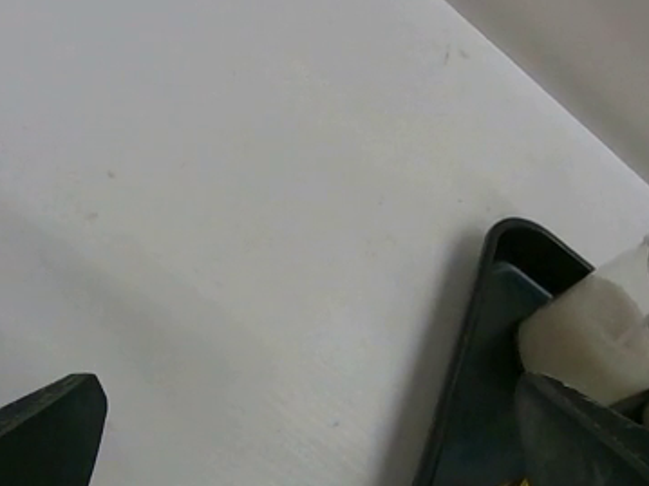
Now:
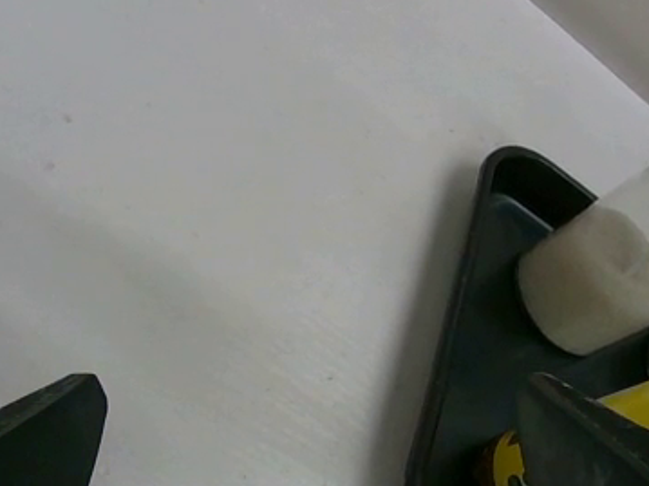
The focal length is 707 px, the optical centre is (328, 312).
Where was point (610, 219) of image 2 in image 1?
[605, 289]
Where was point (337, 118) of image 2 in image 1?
[353, 184]
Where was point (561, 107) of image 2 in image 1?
[564, 183]
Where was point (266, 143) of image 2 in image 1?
[287, 204]
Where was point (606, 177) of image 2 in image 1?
[602, 251]
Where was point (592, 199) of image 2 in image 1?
[589, 270]
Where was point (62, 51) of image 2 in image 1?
[108, 113]
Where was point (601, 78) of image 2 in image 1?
[603, 158]
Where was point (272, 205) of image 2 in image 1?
[290, 260]
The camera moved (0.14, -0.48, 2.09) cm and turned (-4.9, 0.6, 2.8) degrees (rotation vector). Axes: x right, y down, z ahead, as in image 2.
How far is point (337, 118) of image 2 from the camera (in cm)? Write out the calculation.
In image 1: (353, 184)
Lens distortion: small
Without the rotation = (353, 184) rotated by (4.9, -0.6, -2.8) degrees = (338, 120)
Parallax in y = 120 - 118 = 2 px, too small to triangulate
Depth ≈ 34.3 cm
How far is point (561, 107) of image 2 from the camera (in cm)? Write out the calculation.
In image 1: (564, 183)
Lens distortion: small
Without the rotation = (564, 183) rotated by (4.9, -0.6, -2.8) degrees = (552, 108)
Parallax in x = 552 - 561 = -9 px, too small to triangulate
Depth ≈ 46.3 cm
